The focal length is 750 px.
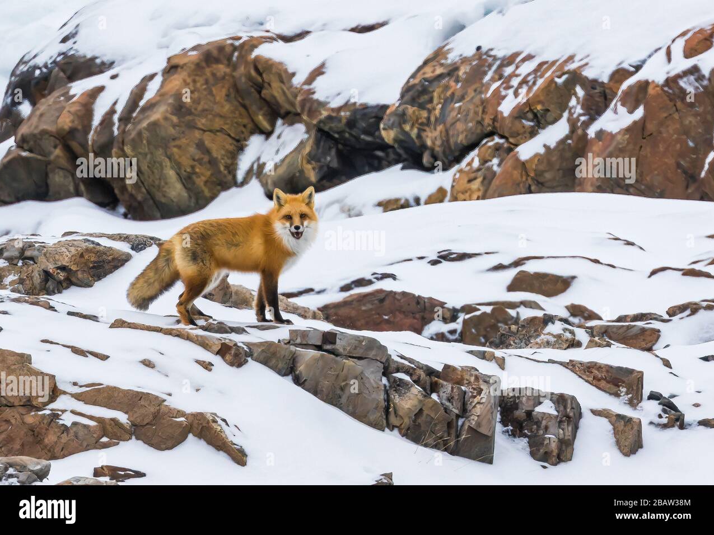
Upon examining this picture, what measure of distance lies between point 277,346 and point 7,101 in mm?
48391

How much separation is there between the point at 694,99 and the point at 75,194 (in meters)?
30.8

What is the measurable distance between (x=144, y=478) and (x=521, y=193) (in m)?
21.2

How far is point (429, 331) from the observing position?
13.3 metres

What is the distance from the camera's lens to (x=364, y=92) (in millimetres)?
34032

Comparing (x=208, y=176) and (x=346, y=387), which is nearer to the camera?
(x=346, y=387)

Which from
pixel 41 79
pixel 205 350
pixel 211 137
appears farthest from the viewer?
pixel 41 79

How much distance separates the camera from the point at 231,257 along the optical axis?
28.5ft

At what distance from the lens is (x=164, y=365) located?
693cm

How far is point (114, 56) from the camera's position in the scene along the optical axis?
1764 inches

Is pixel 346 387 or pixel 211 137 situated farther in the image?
pixel 211 137

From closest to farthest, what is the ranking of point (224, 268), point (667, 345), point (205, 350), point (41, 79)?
point (205, 350) < point (224, 268) < point (667, 345) < point (41, 79)

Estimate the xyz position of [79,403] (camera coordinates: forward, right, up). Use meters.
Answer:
(6.20, -2.29, -1.13)

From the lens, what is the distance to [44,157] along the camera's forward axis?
128ft

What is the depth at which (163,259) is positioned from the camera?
871 centimetres

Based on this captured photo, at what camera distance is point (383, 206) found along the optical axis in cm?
3097

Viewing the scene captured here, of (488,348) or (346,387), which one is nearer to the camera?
(346,387)

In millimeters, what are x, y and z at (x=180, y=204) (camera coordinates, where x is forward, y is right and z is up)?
(37883, -8897, 3177)

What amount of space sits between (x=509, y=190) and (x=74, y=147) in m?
24.3

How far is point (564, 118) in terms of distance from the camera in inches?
999

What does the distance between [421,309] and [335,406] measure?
636 centimetres

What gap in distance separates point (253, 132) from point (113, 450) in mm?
34211

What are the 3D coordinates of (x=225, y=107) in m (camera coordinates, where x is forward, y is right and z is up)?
(37.67, -6.60, 8.05)
